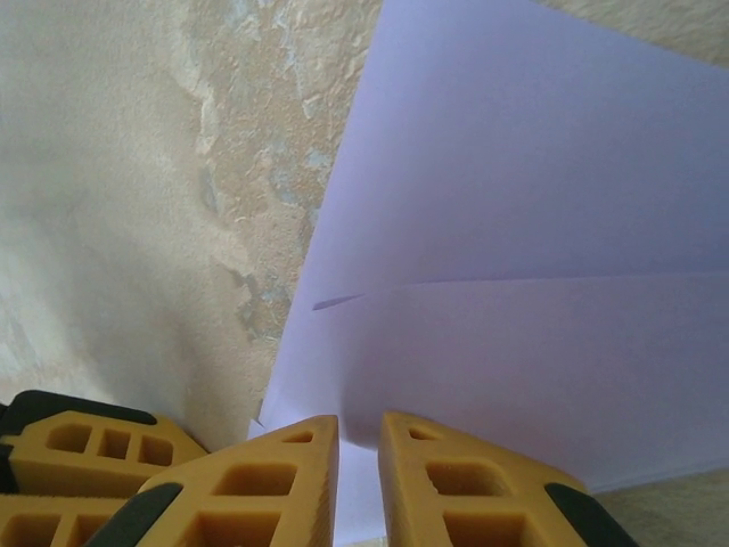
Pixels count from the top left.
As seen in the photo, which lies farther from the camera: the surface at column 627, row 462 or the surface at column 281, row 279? the surface at column 281, row 279
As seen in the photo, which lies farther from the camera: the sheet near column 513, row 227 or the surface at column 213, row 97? the surface at column 213, row 97
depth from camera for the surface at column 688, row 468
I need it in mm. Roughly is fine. 60 millimetres
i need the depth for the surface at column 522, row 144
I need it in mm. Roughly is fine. 61 millimetres
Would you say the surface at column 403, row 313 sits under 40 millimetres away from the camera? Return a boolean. false
